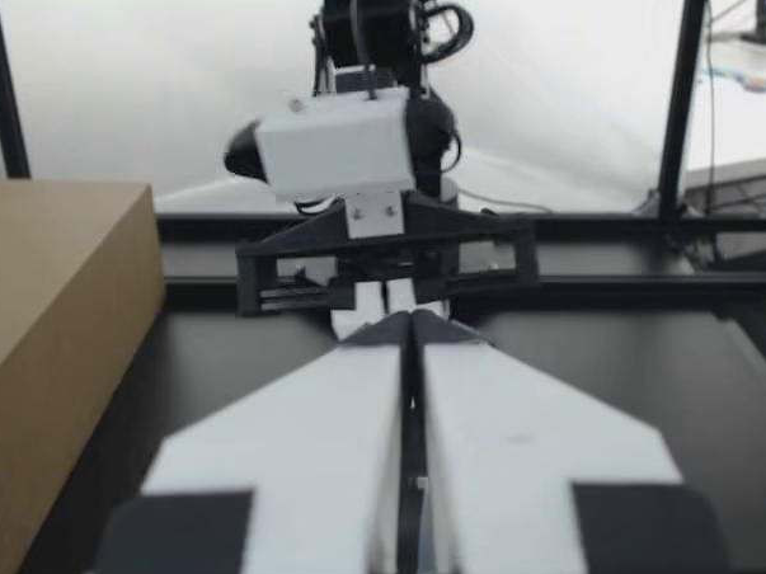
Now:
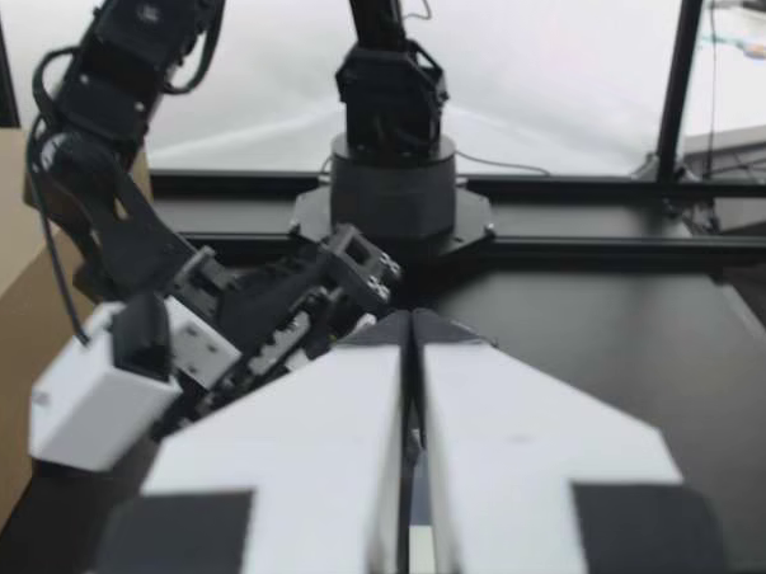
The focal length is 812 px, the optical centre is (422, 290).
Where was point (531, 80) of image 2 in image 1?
[532, 119]
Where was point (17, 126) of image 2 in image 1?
[27, 176]
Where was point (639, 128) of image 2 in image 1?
[640, 165]
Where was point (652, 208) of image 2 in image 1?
[654, 245]
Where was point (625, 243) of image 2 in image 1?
[628, 280]
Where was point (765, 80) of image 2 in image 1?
[764, 113]
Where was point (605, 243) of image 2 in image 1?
[608, 280]
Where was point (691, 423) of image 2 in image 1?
[698, 462]
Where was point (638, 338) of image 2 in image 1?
[643, 376]
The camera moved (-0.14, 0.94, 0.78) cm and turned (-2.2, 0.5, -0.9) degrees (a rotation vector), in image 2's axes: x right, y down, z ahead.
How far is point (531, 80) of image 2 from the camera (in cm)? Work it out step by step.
Match in image 1: (532, 119)
Lens distortion: small
With the camera's turn undone = (532, 119) rotated by (2.2, -0.5, 0.9) degrees = (529, 88)
Shift in y = 88 - 80 = 8 px, too small to triangulate
Depth ≈ 100.4 cm
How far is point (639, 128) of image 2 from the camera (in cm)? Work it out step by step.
Match in image 1: (640, 165)
Lens distortion: small
With the camera's turn undone = (640, 165) rotated by (2.2, -0.5, 0.9) degrees = (636, 137)
Shift in y = 137 - 128 = 9 px, too small to triangulate
Depth ≈ 98.2 cm
